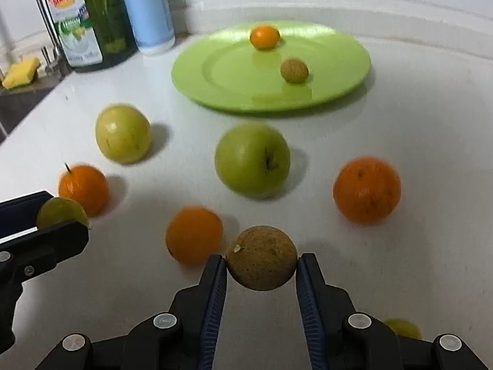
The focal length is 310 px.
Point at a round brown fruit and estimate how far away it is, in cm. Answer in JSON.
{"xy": [262, 257], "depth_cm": 11.3}
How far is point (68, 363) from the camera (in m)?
0.06
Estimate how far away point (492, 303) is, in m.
0.14
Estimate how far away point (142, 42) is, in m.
0.39
